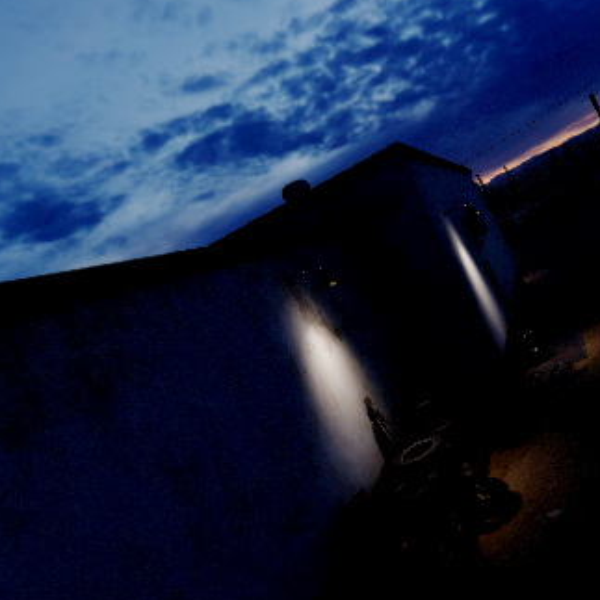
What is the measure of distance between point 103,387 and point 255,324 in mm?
2396

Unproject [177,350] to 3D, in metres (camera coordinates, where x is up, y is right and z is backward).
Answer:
(-0.42, -1.03, -5.58)

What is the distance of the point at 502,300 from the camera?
14515 millimetres

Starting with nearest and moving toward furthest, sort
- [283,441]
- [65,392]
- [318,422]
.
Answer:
[65,392]
[283,441]
[318,422]

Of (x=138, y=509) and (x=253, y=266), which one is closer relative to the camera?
(x=138, y=509)

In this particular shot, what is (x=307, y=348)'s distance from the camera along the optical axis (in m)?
7.72

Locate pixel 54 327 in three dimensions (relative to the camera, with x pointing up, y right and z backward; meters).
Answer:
(-0.17, -1.67, -4.57)

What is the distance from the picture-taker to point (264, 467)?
234 inches

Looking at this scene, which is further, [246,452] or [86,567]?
[246,452]

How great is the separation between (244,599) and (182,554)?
0.71 metres

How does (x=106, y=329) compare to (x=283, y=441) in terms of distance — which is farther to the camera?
(x=283, y=441)

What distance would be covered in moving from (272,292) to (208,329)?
1585 millimetres

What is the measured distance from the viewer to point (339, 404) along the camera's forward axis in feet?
25.6

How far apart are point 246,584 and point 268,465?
44.4 inches

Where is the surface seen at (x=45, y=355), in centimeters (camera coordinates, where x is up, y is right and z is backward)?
(-35, -166, -441)

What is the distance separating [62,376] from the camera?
176 inches

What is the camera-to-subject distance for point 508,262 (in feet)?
63.8

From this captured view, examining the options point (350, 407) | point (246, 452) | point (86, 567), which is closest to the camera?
point (86, 567)

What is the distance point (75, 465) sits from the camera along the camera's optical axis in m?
4.26

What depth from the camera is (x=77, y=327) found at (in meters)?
4.74

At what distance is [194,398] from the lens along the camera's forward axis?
550 cm

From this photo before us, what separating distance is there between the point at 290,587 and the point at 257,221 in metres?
7.03

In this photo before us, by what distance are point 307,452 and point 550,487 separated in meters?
2.91
